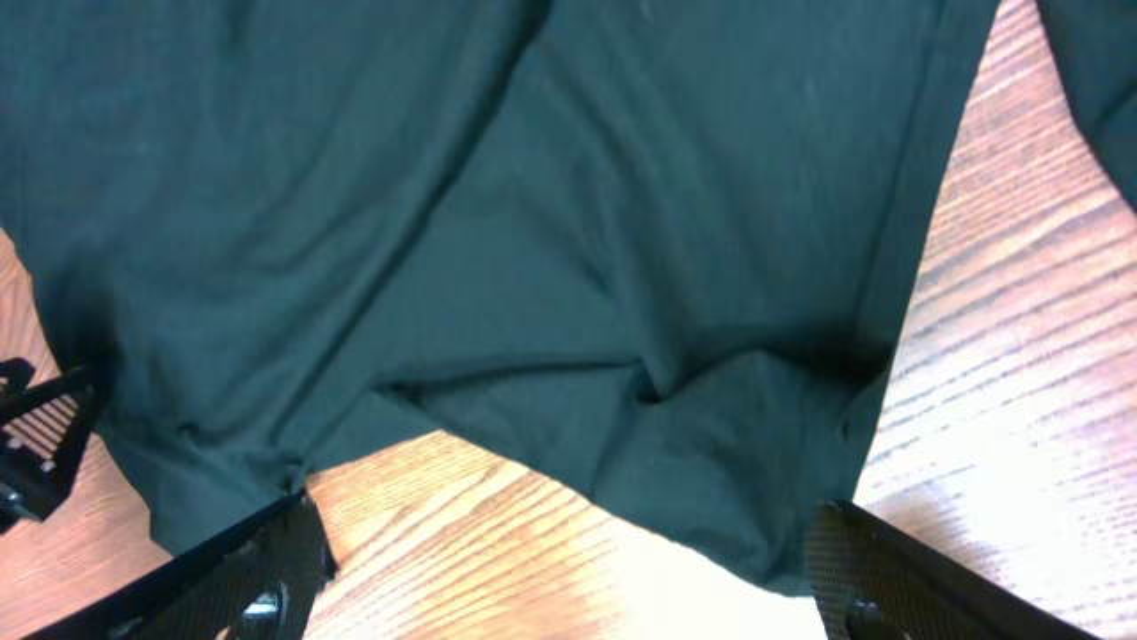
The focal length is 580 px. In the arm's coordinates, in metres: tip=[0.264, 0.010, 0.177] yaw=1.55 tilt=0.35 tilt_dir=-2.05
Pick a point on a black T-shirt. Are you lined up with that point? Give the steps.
Black T-shirt: pixel (526, 224)
Going straight down, the gripper lands at: (690, 288)
Gap right in the picture ≈ -0.082 m
Gap up in the picture ≈ 0.025 m
Picture right, in the arm's axes = (cos(yaw), sin(yaw)) = (cos(1.55), sin(1.55)) = (0.021, 1.000)
Picture up, in the arm's axes = (-sin(yaw), cos(yaw)) = (-1.000, 0.021)
Move = gap right × picture right + gap up × picture up = -0.082 × (0.021, 1.000) + 0.025 × (-1.000, 0.021) = (-0.027, -0.081) m
New position = tip + move = (0.264, 0.010) + (-0.027, -0.081) = (0.237, -0.071) m
Distance to move = √((-0.027)² + (-0.081)²) = 0.085 m
Lined up (within 0.02 m)? 0.085 ≥ 0.02, so no
